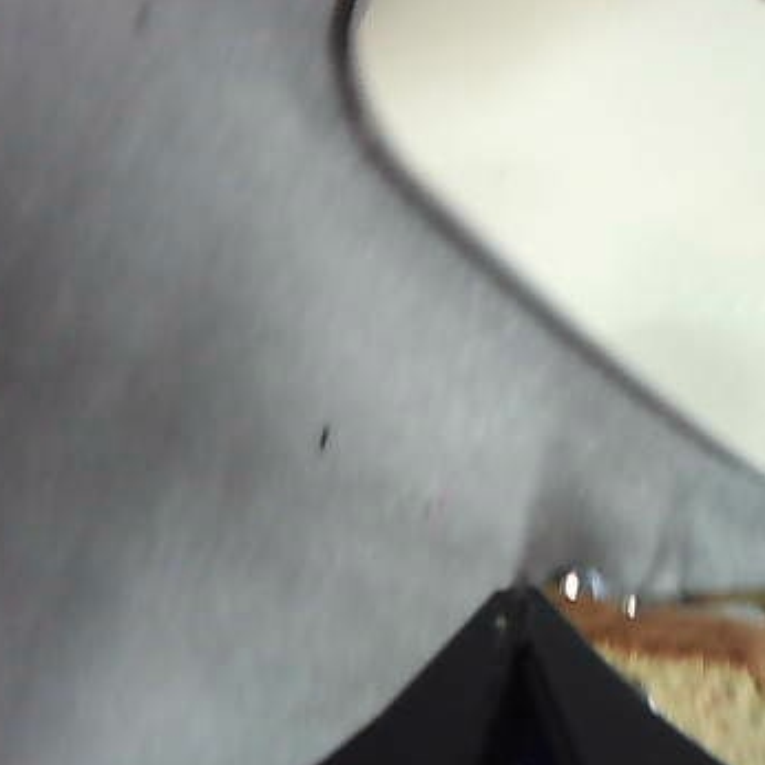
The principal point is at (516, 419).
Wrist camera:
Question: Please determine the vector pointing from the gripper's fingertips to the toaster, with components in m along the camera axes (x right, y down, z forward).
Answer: [0.059, -0.088, 0.119]

